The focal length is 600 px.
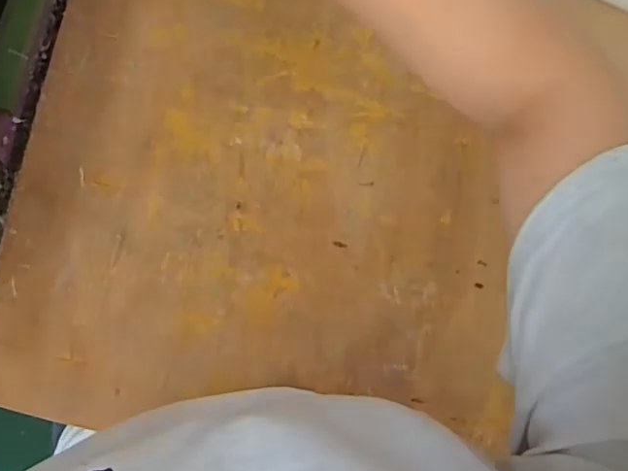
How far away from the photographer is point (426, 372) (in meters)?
0.50

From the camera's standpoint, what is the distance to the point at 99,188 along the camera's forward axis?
0.44 meters

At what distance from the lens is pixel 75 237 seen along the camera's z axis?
43.0 cm

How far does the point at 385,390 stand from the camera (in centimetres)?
48.7
